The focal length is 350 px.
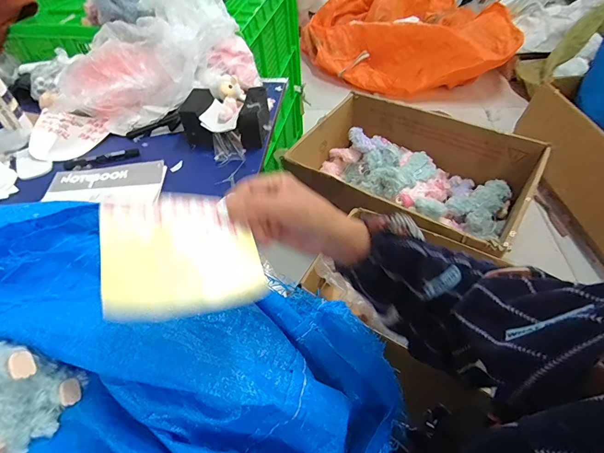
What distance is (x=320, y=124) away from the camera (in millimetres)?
1194

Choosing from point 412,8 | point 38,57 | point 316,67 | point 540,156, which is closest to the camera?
point 38,57

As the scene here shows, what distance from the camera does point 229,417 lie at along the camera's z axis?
0.333 m

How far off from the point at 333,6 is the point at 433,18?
23.95 inches

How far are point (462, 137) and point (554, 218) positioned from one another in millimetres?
423

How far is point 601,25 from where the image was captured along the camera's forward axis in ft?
5.478

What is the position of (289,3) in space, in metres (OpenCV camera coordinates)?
(-0.040, -0.726, 1.139)

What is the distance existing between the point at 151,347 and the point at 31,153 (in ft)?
1.885

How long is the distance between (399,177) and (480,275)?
0.778m

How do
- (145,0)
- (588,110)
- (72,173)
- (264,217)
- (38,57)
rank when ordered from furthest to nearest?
(588,110), (38,57), (145,0), (72,173), (264,217)

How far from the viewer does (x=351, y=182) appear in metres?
1.280

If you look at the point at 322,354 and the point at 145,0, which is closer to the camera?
the point at 322,354

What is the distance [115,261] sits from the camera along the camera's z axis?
0.872ft

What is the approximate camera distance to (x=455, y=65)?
1659 millimetres

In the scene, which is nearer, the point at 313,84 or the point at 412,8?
the point at 313,84

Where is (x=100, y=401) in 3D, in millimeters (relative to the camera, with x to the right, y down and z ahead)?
(-205, 177, 354)

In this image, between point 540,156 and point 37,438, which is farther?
point 540,156

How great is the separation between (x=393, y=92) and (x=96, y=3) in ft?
4.375

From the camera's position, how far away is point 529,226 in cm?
115.1

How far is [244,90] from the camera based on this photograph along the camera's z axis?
77.8cm

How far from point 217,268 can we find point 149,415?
17.5cm

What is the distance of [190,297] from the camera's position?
269mm

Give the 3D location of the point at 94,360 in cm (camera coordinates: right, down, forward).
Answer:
(-19.9, 12.9, 33.6)
